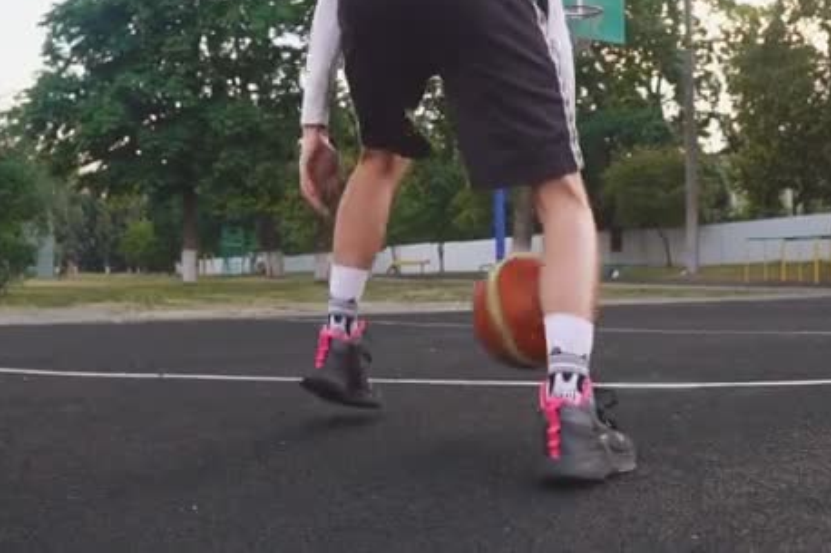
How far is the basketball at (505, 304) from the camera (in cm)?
253.5
